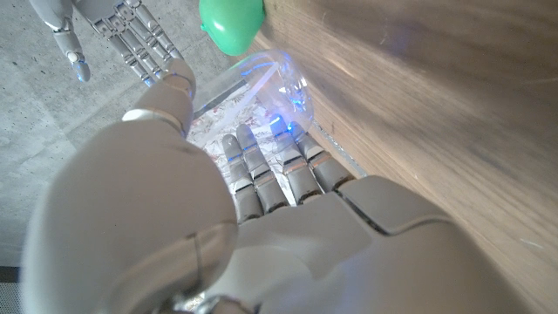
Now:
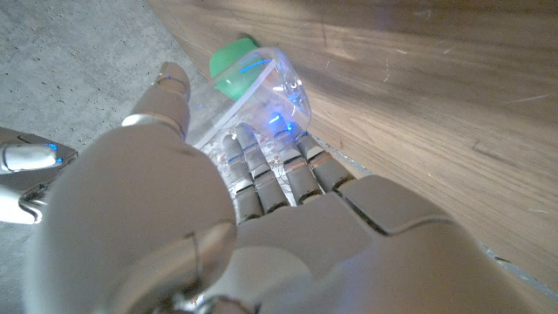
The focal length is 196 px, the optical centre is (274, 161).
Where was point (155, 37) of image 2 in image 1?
out of view
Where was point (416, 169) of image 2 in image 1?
[402, 168]
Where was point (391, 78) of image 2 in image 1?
[389, 38]
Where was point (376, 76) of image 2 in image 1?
[372, 35]
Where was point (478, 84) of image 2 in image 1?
[494, 50]
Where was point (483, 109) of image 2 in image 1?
[493, 91]
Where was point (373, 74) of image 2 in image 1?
[370, 33]
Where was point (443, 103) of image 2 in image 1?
[444, 79]
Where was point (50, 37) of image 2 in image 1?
out of view
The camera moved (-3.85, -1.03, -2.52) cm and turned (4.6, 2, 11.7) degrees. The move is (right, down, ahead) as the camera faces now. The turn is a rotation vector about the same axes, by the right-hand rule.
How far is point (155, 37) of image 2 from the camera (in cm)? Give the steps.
Match in image 1: out of view, so can't triangulate
Depth ≈ 70.3 cm
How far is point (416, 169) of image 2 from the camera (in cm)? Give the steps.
Match in image 1: (402, 168)
Lens distortion: small
Corrected for the turn = (402, 168) rotated by (-4.6, -2, -11.7) degrees = (393, 158)
Shift in x = 393 - 416 = -23 px
Pixels from centre = 393 - 274 = 119 px
Depth = (focal length · move right - pixels from centre · move ahead) / shift = (196 · (-3.85) - 119 · (-2.52)) / (-23) = (-754.6 - (-299.88)) / (-23) = -454.72 / (-23) = 19.8 cm
